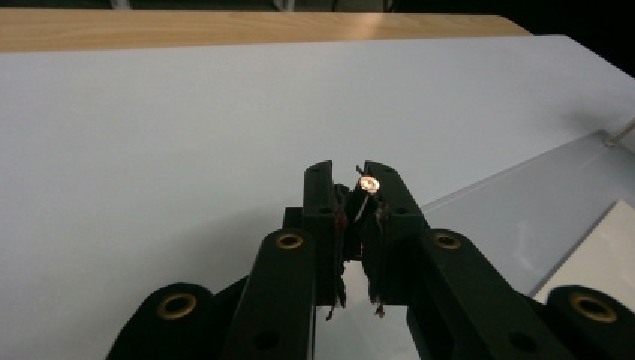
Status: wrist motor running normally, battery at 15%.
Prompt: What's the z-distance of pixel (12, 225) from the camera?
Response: Around 4.6 in.

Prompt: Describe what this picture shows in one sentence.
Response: A black two-fingered gripper is above a white surface, with a small object with a shiny, round end between its fingertips.

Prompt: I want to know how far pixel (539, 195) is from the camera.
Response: Around 8.2 in.

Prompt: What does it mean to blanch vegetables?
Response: Boil briefly, then cool in ice water.

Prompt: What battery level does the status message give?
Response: The battery is at 15%.

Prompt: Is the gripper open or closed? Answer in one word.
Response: Closed

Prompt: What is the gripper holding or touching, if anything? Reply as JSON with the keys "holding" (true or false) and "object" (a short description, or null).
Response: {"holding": true, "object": "small object with a shiny, round end"}

